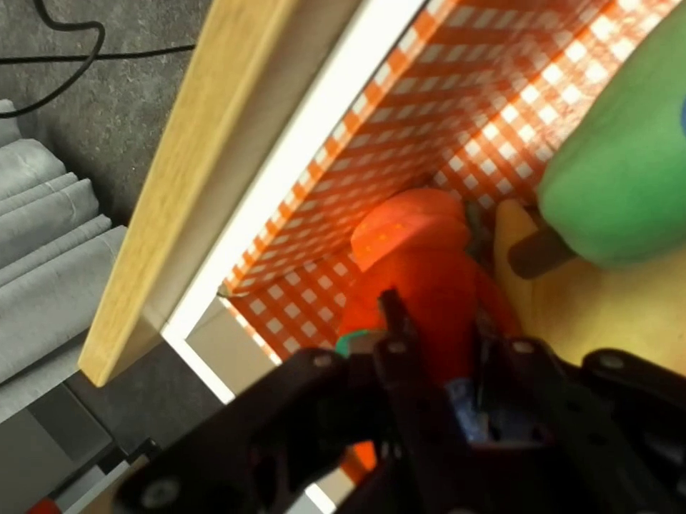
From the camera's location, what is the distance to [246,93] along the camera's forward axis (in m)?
0.12

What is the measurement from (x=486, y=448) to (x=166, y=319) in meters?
0.19

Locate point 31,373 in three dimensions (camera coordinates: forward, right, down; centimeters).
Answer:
(141.3, -85.3, 31.8)

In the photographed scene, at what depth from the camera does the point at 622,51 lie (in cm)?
17.6

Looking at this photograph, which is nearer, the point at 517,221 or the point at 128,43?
the point at 517,221

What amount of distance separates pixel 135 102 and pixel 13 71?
56.3cm

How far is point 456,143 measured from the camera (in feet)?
0.68

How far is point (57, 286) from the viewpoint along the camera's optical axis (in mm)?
1428

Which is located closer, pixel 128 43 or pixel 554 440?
pixel 554 440

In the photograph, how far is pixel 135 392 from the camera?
2300 mm

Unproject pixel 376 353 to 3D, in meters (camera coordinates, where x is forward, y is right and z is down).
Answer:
(0.126, 0.008, 0.023)

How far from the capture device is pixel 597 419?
0.10 m

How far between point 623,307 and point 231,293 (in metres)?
0.13

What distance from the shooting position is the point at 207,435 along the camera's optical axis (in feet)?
0.31

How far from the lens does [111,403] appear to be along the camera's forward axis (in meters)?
2.48

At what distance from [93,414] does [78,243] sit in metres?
1.35

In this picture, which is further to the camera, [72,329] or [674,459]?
[72,329]
